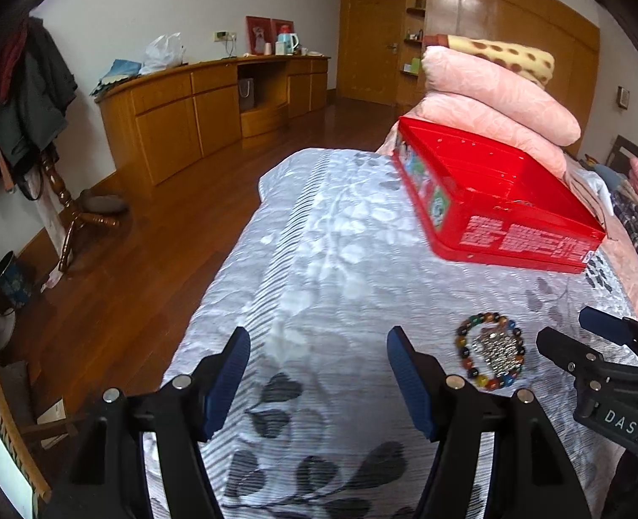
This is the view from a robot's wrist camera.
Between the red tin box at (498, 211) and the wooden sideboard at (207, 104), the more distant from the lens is the wooden sideboard.
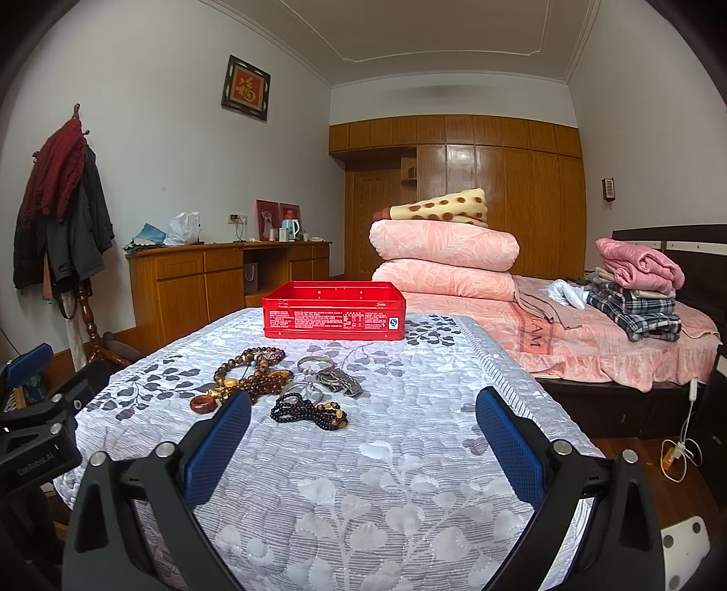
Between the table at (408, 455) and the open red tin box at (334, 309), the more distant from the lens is the open red tin box.
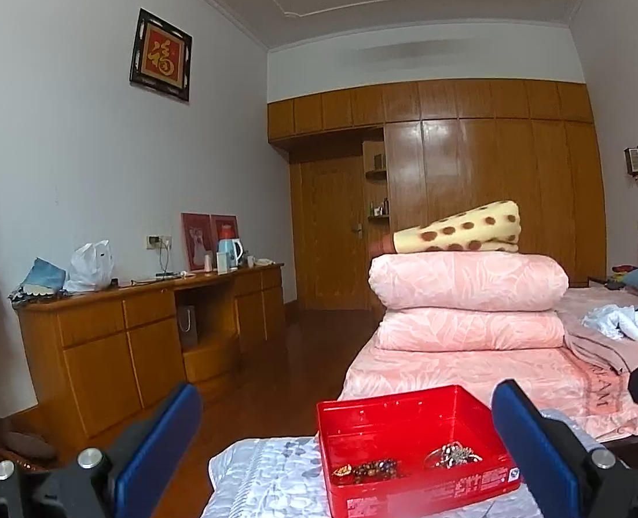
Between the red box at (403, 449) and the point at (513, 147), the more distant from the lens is the point at (513, 147).
